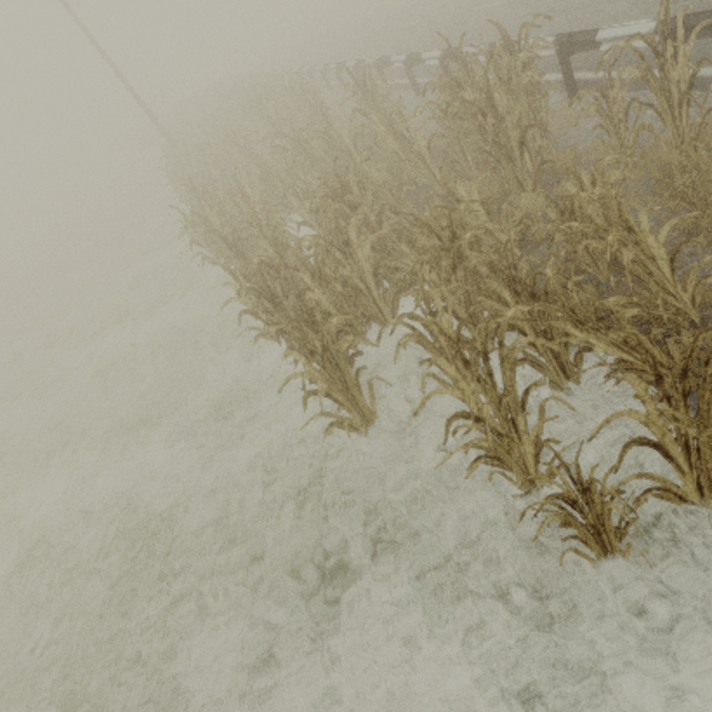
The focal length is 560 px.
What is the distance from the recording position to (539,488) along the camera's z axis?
462cm

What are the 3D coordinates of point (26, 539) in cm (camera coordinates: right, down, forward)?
(-541, 301, 845)

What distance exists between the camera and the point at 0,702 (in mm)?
5945

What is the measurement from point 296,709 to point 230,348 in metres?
6.67

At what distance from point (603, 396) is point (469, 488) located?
4.74 feet

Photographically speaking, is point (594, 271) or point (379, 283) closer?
point (594, 271)

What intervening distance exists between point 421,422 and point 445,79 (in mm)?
5394

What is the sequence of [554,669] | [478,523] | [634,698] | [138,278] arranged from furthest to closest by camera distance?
[138,278] > [478,523] > [554,669] > [634,698]

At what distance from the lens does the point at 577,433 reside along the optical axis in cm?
516

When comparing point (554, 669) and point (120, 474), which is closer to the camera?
point (554, 669)

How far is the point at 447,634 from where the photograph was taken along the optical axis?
4310 mm

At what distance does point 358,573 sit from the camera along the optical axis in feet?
16.7

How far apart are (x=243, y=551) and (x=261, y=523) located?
36 cm

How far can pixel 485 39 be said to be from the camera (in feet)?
47.9

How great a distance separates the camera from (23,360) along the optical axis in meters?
17.0

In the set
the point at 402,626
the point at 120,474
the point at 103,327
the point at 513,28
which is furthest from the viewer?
the point at 103,327

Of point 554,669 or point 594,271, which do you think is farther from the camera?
point 594,271

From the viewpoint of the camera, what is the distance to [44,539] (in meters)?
8.19

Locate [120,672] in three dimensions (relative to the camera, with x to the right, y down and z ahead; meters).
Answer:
(-2.48, 3.33, 5.47)

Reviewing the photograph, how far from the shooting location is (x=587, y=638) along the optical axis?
153 inches

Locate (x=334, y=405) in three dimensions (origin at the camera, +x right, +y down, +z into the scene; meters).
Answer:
(-0.32, 0.65, 7.20)

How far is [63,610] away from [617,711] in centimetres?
631
